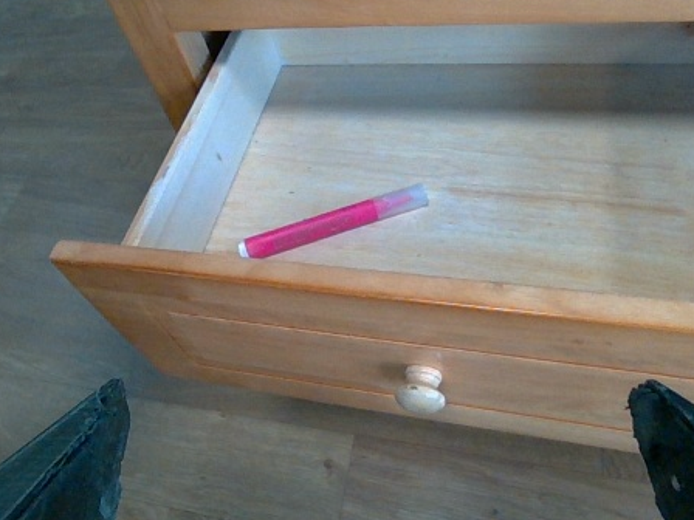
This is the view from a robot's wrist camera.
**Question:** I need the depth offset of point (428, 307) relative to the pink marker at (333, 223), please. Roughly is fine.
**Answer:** -151 mm.

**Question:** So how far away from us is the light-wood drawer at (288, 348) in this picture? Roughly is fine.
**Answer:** 328 mm.

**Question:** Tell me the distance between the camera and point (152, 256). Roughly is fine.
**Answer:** 290 mm.

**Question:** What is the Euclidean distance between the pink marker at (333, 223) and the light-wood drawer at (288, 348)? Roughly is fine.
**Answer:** 111 mm.

